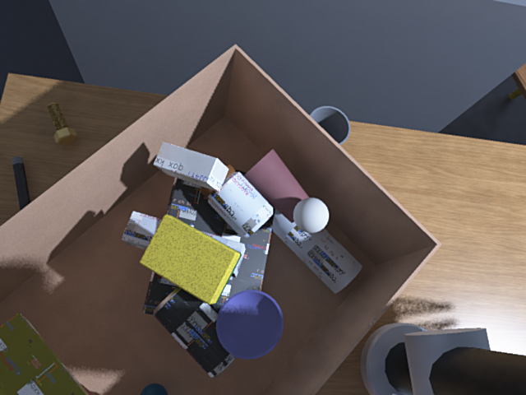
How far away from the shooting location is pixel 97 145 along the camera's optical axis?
804 mm

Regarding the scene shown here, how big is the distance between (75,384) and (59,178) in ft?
1.257

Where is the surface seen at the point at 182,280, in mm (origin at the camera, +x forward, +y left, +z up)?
(581, 104, -106)

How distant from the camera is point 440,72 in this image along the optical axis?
114.2 centimetres

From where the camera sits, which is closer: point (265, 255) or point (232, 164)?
point (265, 255)

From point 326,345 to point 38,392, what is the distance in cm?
37.1

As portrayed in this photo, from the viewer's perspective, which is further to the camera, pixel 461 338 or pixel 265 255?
pixel 265 255

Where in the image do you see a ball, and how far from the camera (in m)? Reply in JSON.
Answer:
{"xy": [311, 215], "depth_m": 0.639}

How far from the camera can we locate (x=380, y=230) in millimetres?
708

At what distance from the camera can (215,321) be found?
600 millimetres

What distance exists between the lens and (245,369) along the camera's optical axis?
73.6 centimetres

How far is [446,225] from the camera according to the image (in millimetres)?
864

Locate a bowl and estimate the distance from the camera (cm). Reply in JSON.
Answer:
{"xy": [250, 324], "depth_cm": 60.2}

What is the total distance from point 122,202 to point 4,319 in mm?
253

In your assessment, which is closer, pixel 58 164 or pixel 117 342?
pixel 117 342

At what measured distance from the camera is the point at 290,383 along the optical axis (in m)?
0.641

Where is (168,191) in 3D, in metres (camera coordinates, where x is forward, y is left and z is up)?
(0.798, 0.165, 0.011)

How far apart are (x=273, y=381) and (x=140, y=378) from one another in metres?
0.209

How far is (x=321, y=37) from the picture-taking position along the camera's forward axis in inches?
41.04
